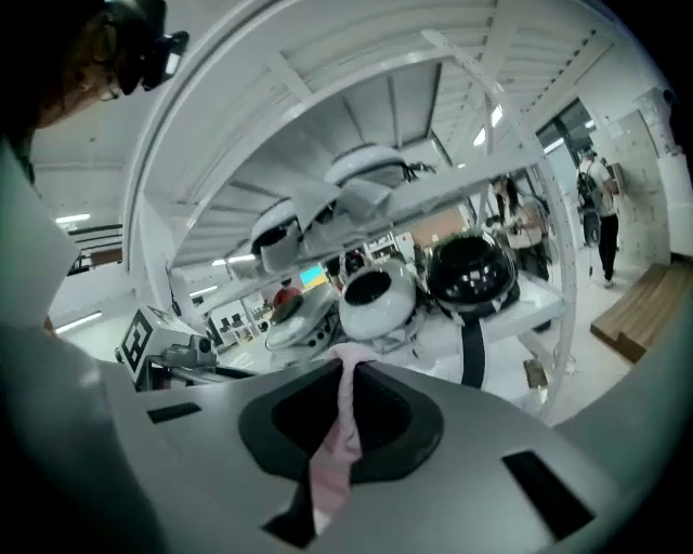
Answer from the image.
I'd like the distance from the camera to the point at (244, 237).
46.5 inches
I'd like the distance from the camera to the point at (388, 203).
14.2 inches
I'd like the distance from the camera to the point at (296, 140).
19.8 inches
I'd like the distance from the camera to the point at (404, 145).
30.6 inches
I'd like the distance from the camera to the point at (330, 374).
3.5 inches
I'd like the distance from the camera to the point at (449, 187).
12.3 inches
